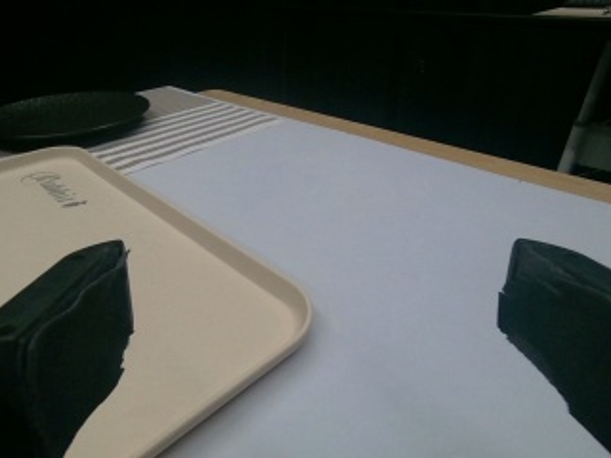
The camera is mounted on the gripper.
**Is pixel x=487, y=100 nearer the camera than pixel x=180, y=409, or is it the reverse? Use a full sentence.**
Out of pixel x=487, y=100 and pixel x=180, y=409, closest to the camera is pixel x=180, y=409.

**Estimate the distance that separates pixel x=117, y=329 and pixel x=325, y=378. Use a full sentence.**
The real-world distance between pixel x=117, y=329 and pixel x=325, y=378 is approximately 0.142 metres.

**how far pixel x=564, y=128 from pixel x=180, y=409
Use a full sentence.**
Pixel x=564, y=128 and pixel x=180, y=409 are 1.791 metres apart.

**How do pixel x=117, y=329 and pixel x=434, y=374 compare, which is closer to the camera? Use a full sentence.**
Weighing pixel x=117, y=329 against pixel x=434, y=374 for camera distance, the nearer is pixel x=117, y=329.

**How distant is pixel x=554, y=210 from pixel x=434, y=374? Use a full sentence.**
The actual distance between pixel x=434, y=374 and pixel x=554, y=210 is close to 0.226 metres.

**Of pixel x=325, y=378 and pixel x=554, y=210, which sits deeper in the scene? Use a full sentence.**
Of pixel x=325, y=378 and pixel x=554, y=210, the more remote from the camera is pixel x=554, y=210.

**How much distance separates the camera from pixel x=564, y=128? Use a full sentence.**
The picture puts pixel x=564, y=128 at a depth of 1.592 metres.

